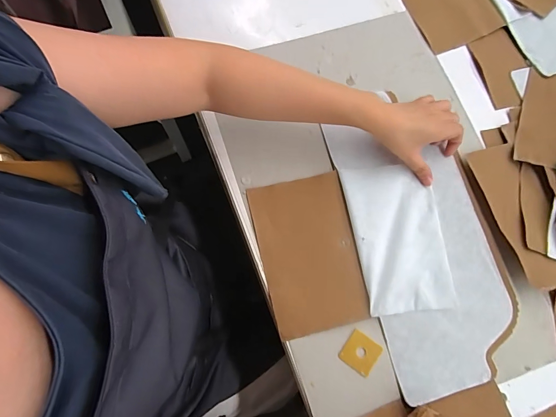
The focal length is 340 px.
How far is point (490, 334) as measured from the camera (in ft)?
1.447

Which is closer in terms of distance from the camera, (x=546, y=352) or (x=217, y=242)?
(x=546, y=352)

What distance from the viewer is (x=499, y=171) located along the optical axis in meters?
0.502

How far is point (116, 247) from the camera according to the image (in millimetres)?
254

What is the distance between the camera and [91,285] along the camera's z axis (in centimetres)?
24.4

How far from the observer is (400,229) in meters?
0.472

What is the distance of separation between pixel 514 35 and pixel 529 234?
0.324 metres

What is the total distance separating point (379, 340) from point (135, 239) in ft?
1.061

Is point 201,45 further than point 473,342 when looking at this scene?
No

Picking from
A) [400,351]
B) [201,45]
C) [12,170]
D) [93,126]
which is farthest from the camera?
[400,351]

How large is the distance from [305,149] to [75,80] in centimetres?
30.1

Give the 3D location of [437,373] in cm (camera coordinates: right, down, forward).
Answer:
(19.7, 20.5, 42.7)

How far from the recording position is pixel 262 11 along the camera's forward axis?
0.550 meters

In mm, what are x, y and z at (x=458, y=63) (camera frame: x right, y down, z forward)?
(281, -225, 547)

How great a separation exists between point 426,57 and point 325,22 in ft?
0.552

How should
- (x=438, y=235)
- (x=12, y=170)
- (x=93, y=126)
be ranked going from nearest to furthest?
(x=12, y=170)
(x=93, y=126)
(x=438, y=235)

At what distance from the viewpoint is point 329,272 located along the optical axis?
0.454 metres

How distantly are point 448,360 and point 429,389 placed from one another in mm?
43

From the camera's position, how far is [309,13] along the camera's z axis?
549 millimetres

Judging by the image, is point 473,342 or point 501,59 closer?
point 473,342

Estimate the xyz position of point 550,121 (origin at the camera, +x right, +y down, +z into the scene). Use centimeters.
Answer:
(39.3, -12.5, 51.0)

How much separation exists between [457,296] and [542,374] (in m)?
0.136

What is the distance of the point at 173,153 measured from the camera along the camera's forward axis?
3.618 ft
